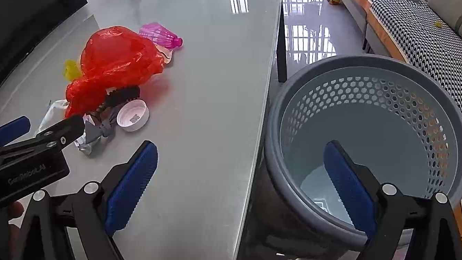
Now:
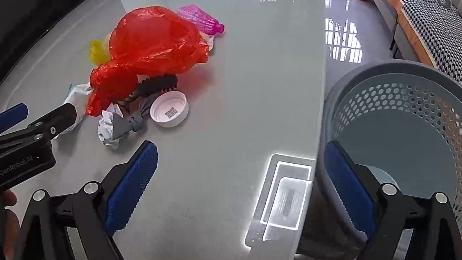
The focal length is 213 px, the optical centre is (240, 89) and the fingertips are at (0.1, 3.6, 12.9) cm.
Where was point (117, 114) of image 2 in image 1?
[90, 122]
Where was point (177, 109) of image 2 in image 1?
[139, 115]
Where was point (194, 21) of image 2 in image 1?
[155, 37]
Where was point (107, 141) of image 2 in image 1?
[82, 146]
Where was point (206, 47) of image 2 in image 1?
[162, 59]
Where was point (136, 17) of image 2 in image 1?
[100, 37]
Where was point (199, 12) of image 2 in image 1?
[160, 28]
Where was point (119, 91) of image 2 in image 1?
[90, 103]
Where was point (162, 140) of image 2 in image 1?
[128, 143]
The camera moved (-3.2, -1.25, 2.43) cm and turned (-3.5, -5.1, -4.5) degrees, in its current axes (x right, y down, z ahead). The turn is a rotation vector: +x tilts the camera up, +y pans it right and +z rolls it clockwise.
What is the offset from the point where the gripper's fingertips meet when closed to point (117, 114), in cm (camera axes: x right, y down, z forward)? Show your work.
Same point in image 1: (90, 122)
Lens distortion: too large to triangulate
Depth by eye ~ 18.8 cm
Right of the camera ~ -12.4 cm
Down from the camera ~ 2.5 cm
Offset = (right, down, depth) - fingertips = (-12.4, 2.5, 18.8) - (0.1, 3.6, 12.9) = (-12.5, -1.1, 5.9) cm
Would the fingertips close on that exact spot? no
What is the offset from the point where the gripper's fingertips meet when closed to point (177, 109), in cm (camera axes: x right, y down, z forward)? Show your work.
Same point in image 1: (139, 115)
Lens distortion: too large to triangulate
Depth by eye ~ 20.7 cm
Right of the camera ~ -6.3 cm
Down from the camera ~ 1.9 cm
Offset = (right, down, depth) - fingertips = (-6.3, 1.9, 20.7) - (0.1, 3.6, 12.9) = (-6.4, -1.7, 7.8) cm
Would the fingertips close on that exact spot? no
